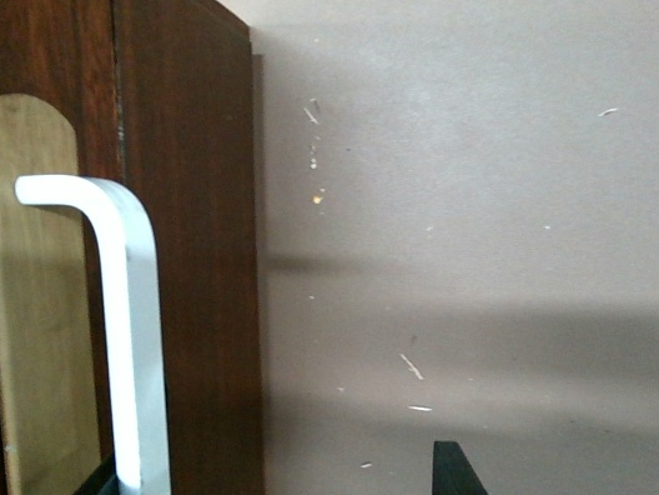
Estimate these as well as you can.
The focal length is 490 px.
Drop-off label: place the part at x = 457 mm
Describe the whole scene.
A dark brown wooden piece with a lighter wooden panel fills the left side, with a bent white bar in front of it. The rest of the view is a greyish surface scattered with small pale scraps and specks. A dark tip pokes in at the bottom edge.
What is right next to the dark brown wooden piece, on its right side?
A plain greyish surface with small bits of debris is next to it.
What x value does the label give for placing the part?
457 mm
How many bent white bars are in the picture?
Just one
how far to the handle at (131, 365) from the fingertips
[millimeters]
70 millimeters
